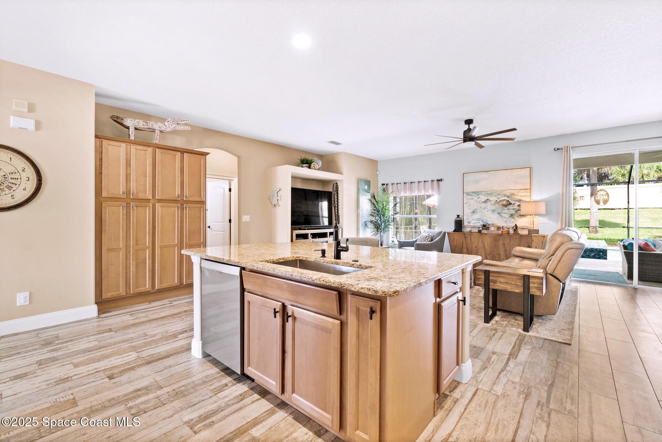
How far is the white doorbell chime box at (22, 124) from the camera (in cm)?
294.1
